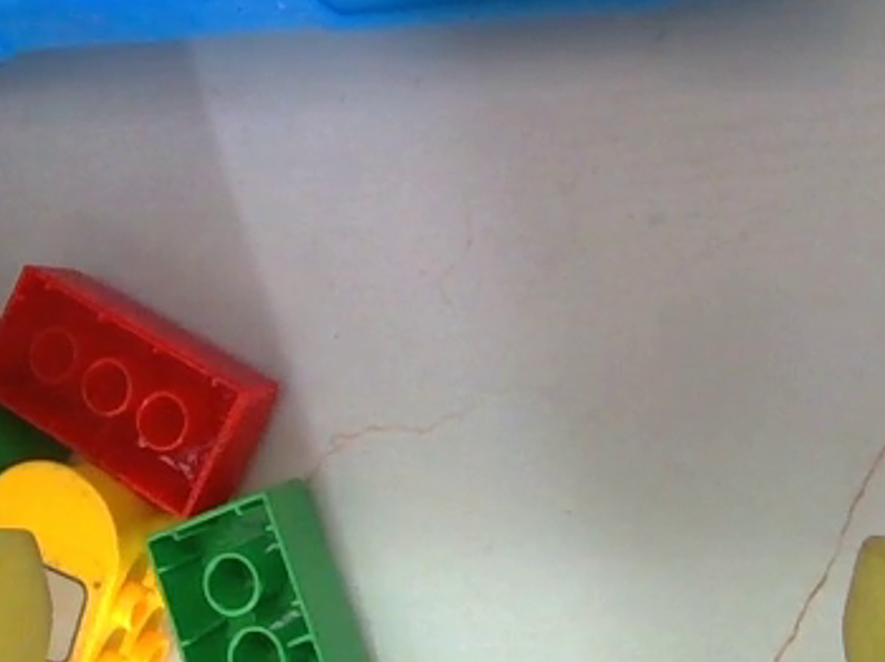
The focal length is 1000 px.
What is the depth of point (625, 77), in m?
0.220
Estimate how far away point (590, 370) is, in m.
0.215
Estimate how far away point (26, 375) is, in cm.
22.8
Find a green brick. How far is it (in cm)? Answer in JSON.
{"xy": [274, 655], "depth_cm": 21.2}
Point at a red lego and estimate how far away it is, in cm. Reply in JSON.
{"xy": [99, 372], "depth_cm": 22.3}
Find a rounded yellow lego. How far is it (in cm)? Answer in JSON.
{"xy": [89, 524], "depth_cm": 20.9}
